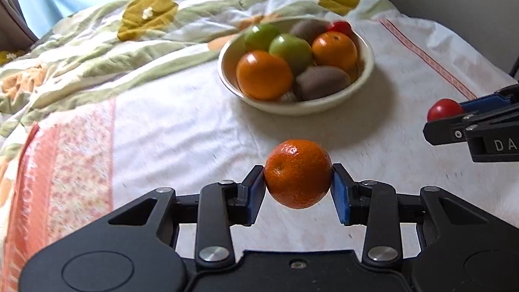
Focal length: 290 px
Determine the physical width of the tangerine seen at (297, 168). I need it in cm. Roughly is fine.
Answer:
approx. 3 centimetres
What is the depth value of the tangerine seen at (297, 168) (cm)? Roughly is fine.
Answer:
approx. 13 centimetres
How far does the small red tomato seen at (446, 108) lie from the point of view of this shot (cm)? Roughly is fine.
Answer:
approx. 19 centimetres
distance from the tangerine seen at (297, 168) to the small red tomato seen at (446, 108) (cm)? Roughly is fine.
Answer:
approx. 13 centimetres
